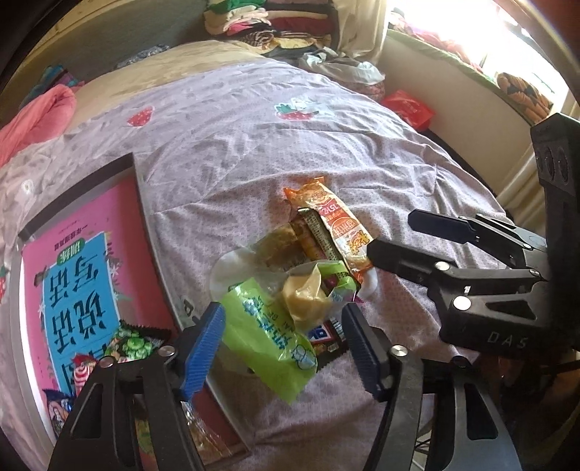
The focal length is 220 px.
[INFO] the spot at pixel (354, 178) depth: 22.9 centimeters
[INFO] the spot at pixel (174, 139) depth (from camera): 25.4 centimeters
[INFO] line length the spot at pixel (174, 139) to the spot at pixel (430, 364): 34.3 centimeters
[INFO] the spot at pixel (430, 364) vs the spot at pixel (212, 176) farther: the spot at pixel (212, 176)
